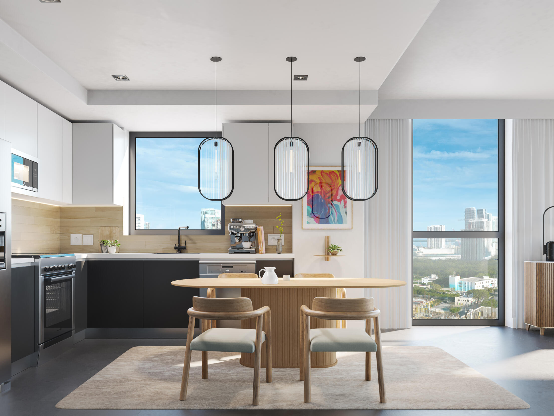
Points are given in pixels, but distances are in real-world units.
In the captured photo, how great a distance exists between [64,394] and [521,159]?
5.30 metres

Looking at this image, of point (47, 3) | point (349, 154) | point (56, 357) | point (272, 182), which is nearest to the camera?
point (47, 3)

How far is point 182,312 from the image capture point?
187 inches

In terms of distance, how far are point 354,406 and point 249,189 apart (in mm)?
2759

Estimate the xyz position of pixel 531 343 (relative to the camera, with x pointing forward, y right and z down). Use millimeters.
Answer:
(4652, 2531, 1348)

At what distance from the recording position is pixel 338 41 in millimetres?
3335

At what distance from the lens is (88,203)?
4.99 metres

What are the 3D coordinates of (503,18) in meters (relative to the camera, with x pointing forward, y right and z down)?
(3.33, 1.61, -1.35)

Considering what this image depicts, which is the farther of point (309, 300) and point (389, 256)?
point (389, 256)

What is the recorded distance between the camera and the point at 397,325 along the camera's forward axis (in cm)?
546

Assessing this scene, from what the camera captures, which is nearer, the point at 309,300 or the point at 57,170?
the point at 309,300

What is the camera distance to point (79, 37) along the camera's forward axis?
128 inches

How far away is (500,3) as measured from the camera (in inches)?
122

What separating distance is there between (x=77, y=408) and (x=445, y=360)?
9.26 ft

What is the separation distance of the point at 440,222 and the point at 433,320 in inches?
46.8

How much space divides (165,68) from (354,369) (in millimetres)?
2867

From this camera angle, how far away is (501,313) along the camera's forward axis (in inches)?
224

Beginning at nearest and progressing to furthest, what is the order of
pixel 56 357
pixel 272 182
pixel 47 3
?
pixel 47 3, pixel 56 357, pixel 272 182

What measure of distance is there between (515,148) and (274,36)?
370 cm

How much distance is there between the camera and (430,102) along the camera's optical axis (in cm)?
546

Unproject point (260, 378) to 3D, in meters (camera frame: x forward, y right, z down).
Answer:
(3.32, -0.12, 1.22)

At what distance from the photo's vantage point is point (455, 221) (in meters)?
5.71

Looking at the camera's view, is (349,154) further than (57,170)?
No
